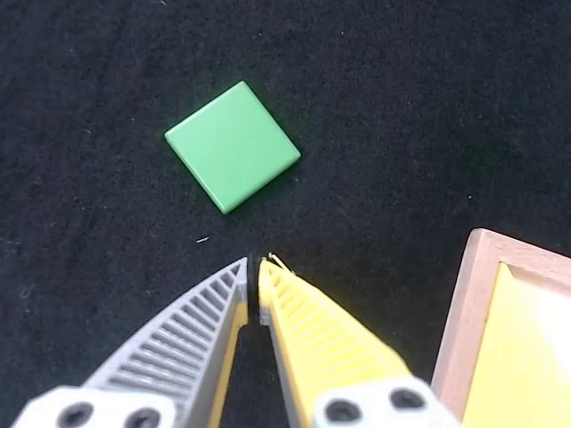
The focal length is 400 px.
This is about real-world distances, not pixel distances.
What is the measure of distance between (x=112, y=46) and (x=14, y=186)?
0.201 feet

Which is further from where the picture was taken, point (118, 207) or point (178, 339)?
point (118, 207)

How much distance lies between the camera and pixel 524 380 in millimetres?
149

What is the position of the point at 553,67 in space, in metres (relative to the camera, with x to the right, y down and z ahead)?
(0.116, -0.059, 0.169)

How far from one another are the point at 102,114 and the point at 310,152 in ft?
0.25

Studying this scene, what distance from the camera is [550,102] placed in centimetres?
16.6

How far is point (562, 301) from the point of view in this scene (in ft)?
0.51

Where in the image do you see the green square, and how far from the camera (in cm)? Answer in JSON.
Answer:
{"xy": [232, 147], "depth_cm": 14.4}

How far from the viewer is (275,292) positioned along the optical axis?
11.6 cm

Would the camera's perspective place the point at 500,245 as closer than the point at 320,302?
No

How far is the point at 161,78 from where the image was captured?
0.496 ft

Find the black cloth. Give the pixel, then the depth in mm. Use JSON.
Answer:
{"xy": [107, 71], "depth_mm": 149}

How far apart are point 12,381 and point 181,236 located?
7.2cm

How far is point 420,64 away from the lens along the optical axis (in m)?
0.16

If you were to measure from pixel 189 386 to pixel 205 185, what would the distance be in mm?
75

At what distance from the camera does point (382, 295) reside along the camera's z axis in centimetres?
15.1

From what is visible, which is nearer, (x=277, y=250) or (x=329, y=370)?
(x=329, y=370)

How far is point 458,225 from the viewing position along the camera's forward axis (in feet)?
0.51

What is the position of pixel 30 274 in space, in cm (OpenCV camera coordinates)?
(-8.4, 2.2, 13.9)
